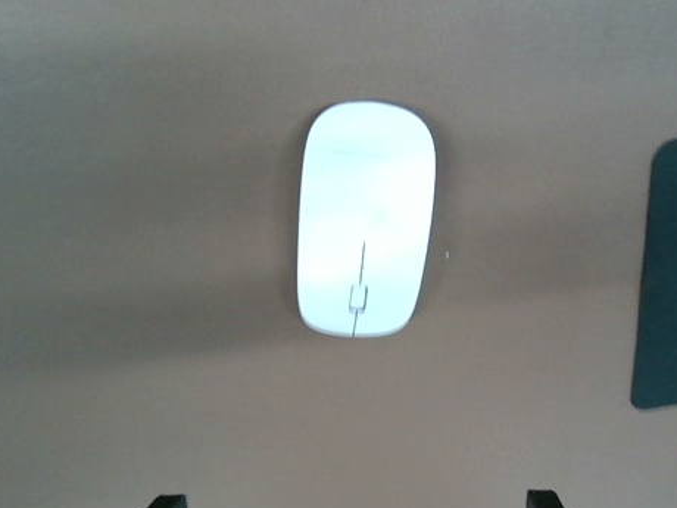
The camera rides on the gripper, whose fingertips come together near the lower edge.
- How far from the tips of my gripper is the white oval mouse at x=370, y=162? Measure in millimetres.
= 144
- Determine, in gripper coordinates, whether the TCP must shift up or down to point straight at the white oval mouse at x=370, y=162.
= up
